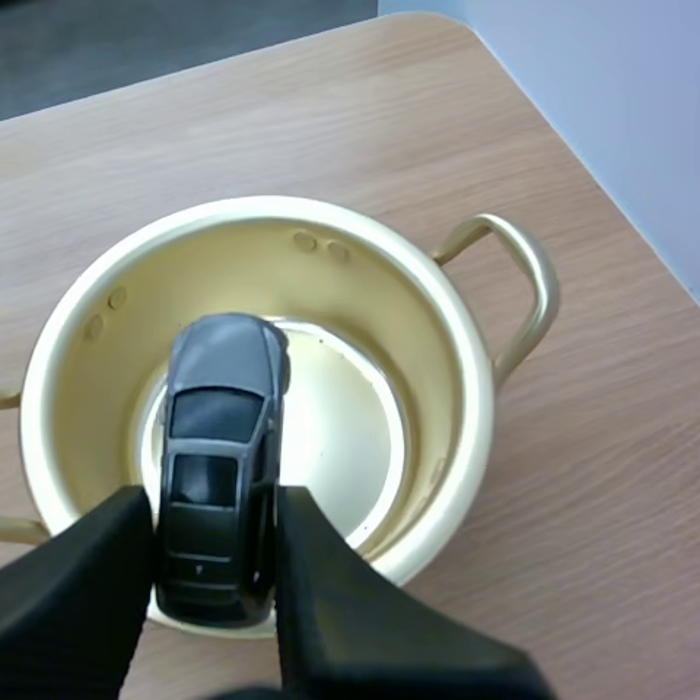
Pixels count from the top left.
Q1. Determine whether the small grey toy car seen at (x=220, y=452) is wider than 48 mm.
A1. no

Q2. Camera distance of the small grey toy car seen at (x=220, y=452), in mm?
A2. 110 mm, roughly.

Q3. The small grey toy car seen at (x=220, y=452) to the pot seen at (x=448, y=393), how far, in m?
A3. It comes to 0.116 m.

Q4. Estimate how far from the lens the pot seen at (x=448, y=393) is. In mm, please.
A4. That's 201 mm.

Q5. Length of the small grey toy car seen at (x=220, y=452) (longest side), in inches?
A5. Somewhere around 2.5 in.

